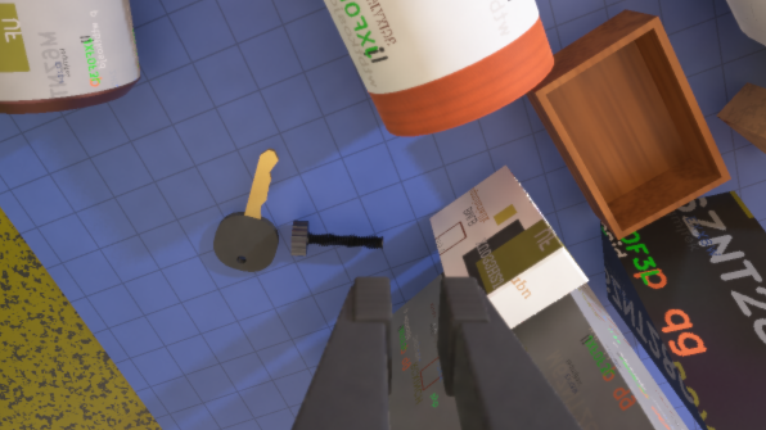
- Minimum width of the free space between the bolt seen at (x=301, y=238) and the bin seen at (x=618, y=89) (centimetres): 7.7
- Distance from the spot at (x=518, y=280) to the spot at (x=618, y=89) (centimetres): 9.3
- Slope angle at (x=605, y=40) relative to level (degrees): 89
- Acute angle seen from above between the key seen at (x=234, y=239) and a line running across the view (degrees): 71
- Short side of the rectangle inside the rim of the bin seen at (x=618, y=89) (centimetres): 3.9
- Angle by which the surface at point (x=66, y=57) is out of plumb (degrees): 50
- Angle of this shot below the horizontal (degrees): 63
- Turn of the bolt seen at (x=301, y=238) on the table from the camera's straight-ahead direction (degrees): 80
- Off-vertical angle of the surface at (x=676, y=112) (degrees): 0
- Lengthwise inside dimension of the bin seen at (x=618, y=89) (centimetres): 6.4
